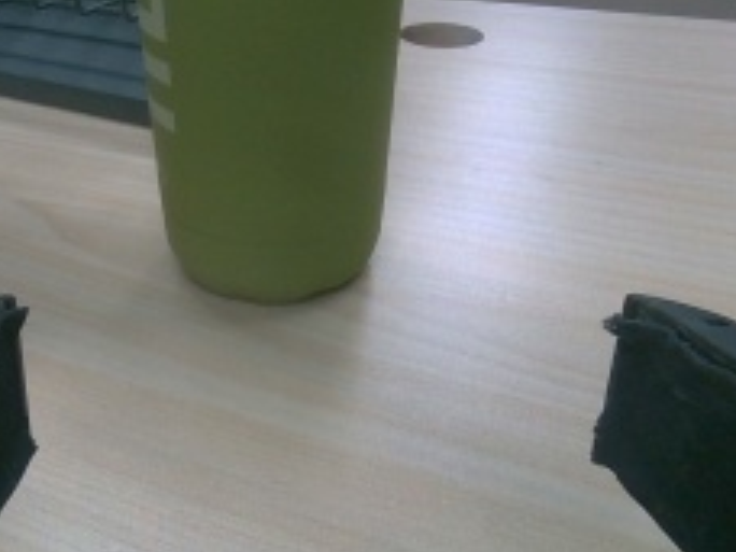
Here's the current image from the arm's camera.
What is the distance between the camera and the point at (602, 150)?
318 mm from the camera.
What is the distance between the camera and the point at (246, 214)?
192 mm from the camera.
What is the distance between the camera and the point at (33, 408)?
169 mm from the camera.
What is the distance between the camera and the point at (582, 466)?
174 mm from the camera.
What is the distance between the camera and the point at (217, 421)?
173 mm from the camera.
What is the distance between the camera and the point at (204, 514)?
150 mm from the camera.
